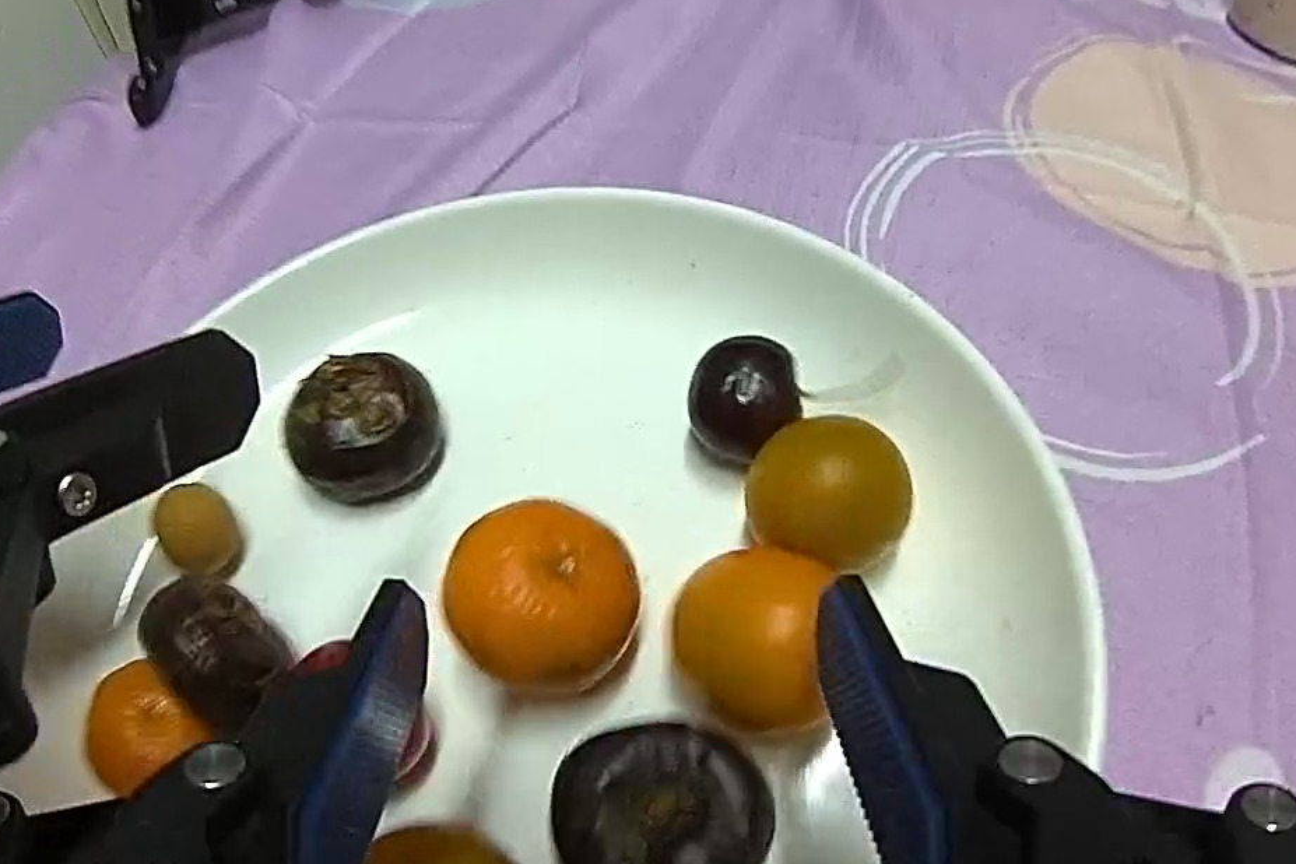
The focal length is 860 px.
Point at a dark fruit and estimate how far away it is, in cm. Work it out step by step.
Position in the image: (362, 428)
Edge pixels: (348, 356), (377, 499)
Size in the image = √((377 − 348)² + (499 − 356)²) = 146 px
Actual size ≈ 3.7 cm
Distance = focal length × actual size ÷ size in the image = 860 × 3.7 ÷ 146 = 21.8 cm
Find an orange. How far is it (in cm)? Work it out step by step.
Position in the image: (541, 592)
Edge pixels: (453, 552), (628, 640)
Size in the image = √((628 − 453)² + (640 − 552)²) = 196 px
Actual size ≈ 3.9 cm
Distance = focal length × actual size ÷ size in the image = 860 × 3.9 ÷ 196 = 17.1 cm
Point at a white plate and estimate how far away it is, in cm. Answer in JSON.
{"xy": [557, 320], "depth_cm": 24.1}
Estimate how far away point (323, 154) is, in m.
0.346
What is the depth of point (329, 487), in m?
0.208
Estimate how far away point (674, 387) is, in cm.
22.5
